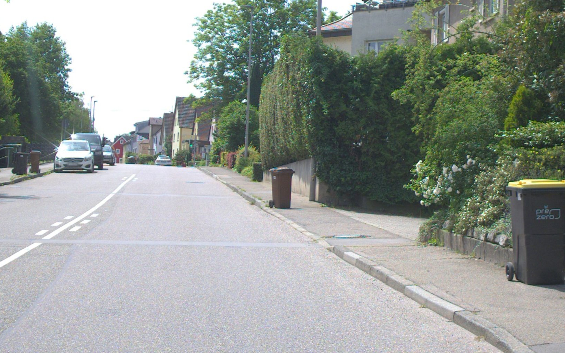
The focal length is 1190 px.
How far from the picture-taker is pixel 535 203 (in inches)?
481

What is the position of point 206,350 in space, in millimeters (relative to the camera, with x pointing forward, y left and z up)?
(8991, 572, -1306)

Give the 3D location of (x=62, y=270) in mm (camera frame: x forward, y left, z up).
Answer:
(14428, 2665, -1137)

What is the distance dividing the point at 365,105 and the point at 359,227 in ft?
26.3

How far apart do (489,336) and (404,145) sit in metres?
20.1

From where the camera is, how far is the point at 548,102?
53.8 ft

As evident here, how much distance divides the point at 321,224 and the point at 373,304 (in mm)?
11442

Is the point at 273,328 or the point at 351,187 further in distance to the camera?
the point at 351,187

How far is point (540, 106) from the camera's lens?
53.4 ft

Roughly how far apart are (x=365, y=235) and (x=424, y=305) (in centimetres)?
839

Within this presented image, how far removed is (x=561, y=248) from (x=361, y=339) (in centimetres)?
340

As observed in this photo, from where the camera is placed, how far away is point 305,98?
102 feet

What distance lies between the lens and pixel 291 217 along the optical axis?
24983 mm

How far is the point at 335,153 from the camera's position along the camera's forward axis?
29633 millimetres

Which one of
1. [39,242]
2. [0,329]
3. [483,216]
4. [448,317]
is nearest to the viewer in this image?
[0,329]

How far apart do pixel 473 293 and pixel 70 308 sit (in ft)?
13.1

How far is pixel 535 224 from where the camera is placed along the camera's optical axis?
1212 cm

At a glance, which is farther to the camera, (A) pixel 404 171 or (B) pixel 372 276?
(A) pixel 404 171

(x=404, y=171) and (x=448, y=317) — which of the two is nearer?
(x=448, y=317)

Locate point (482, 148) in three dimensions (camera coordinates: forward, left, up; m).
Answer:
(17.06, -2.86, 0.40)

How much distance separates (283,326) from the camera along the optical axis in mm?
10280

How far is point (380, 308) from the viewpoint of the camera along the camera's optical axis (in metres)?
11.5

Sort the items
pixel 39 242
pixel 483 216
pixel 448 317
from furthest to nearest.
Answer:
pixel 39 242 → pixel 483 216 → pixel 448 317
